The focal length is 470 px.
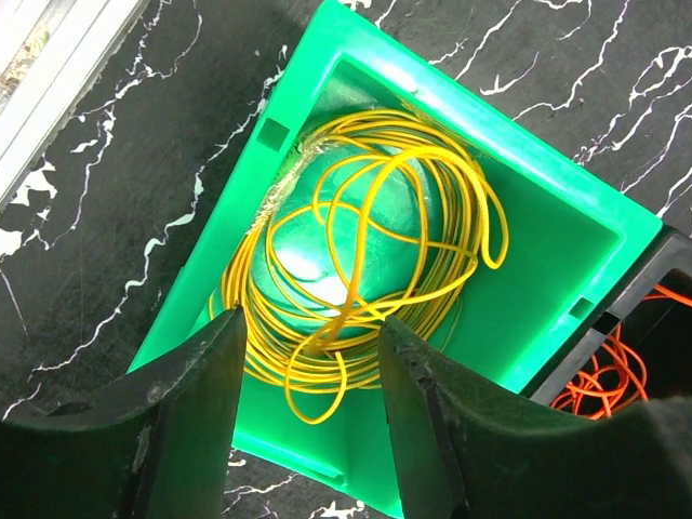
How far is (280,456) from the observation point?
0.200 metres

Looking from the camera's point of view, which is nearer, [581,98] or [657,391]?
[581,98]

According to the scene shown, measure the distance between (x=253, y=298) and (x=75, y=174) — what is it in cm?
9.4

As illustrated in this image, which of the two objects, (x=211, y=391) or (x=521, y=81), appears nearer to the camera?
(x=211, y=391)

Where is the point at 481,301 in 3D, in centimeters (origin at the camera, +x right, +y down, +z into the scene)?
(5.4, 1.7, 19.2)

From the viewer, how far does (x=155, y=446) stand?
0.218 feet

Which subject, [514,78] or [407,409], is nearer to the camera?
[407,409]

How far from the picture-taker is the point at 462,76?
0.651 feet

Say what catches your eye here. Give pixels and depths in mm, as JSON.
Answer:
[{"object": "green bin", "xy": [558, 271], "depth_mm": 164}]

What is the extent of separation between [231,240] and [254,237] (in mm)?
71

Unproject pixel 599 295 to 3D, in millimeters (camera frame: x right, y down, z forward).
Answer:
(80, 12, 153)

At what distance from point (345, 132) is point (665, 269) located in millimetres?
118

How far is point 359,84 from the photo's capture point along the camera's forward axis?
0.181m

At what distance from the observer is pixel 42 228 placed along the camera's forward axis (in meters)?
0.200

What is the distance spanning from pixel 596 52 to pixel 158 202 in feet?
0.648

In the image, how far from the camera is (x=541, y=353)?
0.526ft

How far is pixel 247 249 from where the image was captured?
0.657 ft

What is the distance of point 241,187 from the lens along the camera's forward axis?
0.125 m
